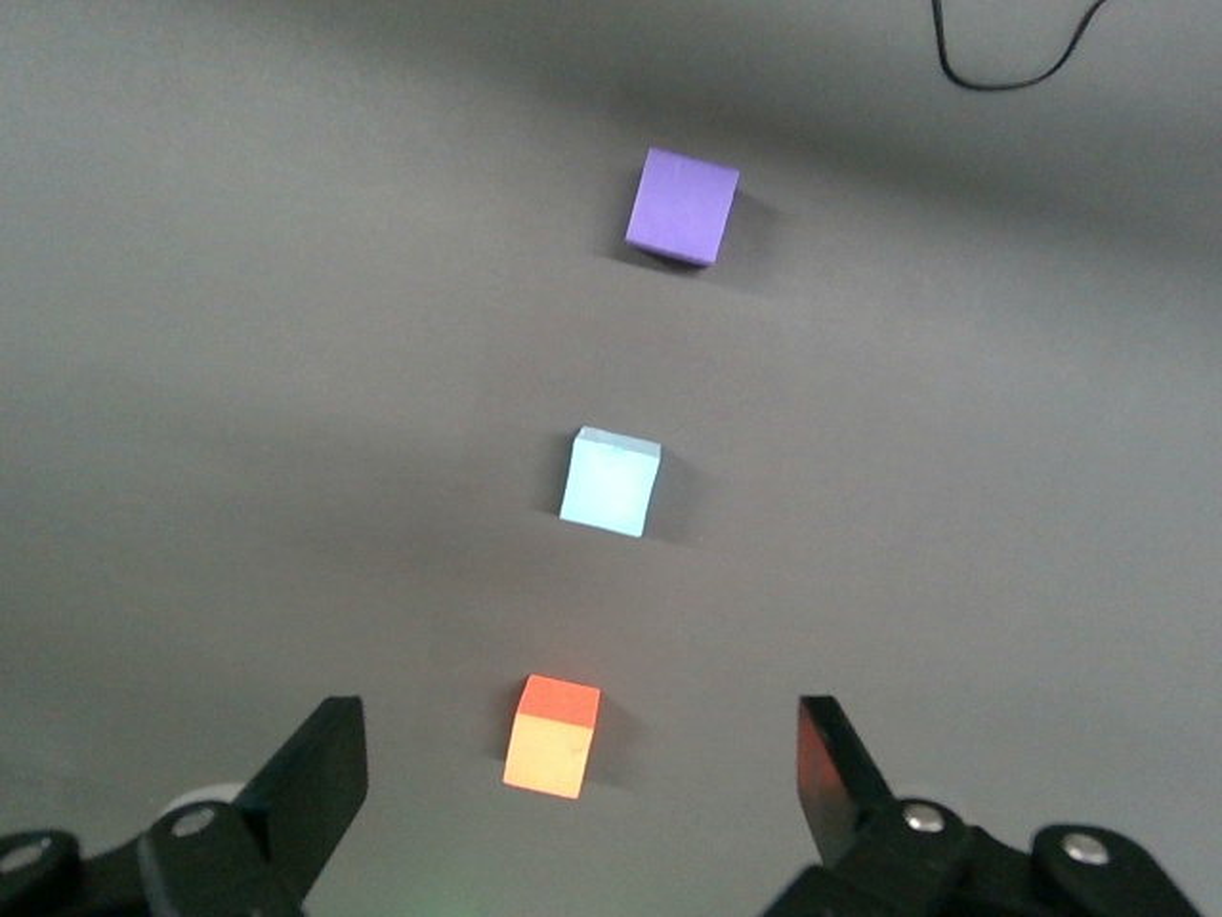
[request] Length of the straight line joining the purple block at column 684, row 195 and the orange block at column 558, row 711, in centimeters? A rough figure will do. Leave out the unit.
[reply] 39
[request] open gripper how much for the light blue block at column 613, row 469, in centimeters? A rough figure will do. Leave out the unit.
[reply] 6
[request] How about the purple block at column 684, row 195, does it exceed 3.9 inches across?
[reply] nope
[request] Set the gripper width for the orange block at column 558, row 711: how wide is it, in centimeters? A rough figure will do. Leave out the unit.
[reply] 6
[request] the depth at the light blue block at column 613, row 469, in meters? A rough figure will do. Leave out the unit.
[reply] 0.52
